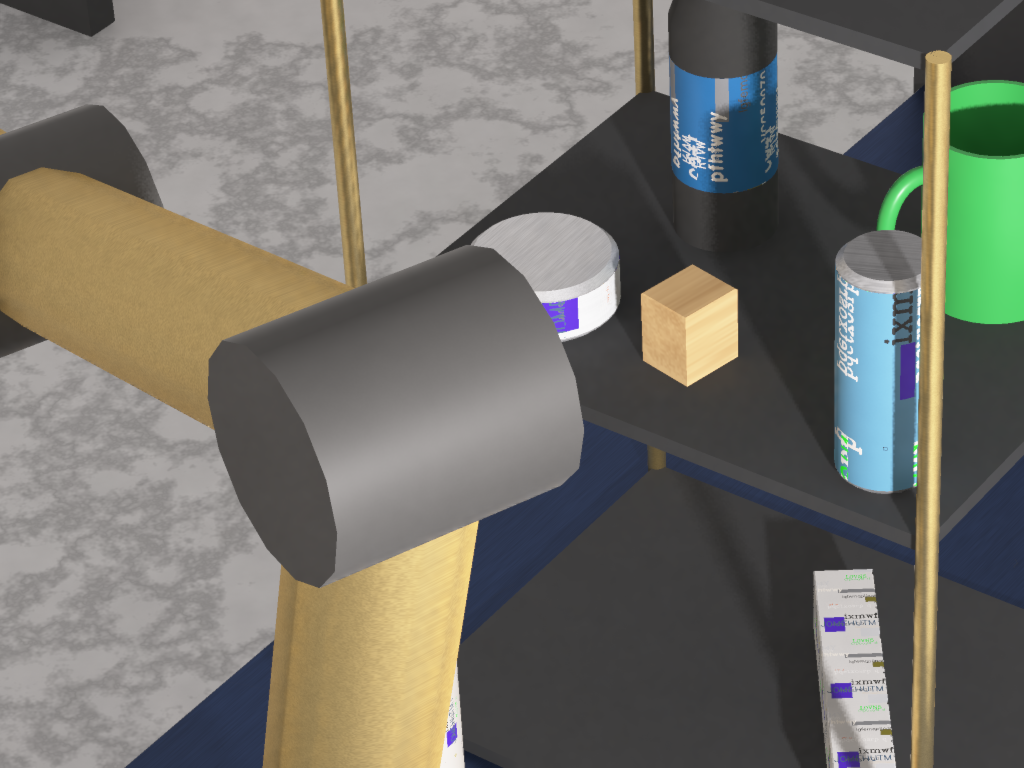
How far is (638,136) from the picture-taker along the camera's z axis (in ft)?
7.290

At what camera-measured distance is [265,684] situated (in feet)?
7.521

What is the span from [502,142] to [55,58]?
1.856 ft

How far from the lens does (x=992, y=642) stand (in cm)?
227.7

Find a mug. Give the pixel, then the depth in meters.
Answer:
(979, 202), 2.008 meters

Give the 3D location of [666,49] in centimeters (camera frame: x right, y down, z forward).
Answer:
(17.8, -38.5, 432.9)

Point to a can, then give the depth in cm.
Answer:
[562, 266], 205.6 cm

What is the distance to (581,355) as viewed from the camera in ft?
6.719

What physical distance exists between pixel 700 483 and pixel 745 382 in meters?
0.401

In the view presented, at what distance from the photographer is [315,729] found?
1688 mm

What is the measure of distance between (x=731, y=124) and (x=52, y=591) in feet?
5.425

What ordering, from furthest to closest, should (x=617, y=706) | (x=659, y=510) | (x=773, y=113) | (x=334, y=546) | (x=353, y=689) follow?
(x=659, y=510) → (x=617, y=706) → (x=773, y=113) → (x=353, y=689) → (x=334, y=546)

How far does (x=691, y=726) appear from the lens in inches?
87.76

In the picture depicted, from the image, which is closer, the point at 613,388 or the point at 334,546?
the point at 334,546

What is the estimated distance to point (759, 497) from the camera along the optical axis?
241.7 cm

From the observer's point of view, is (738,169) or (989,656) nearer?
(738,169)

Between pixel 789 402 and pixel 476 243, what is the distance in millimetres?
203

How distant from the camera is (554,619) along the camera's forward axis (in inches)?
91.11

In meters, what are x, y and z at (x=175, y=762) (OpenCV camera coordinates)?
(-0.201, 0.226, 2.239)
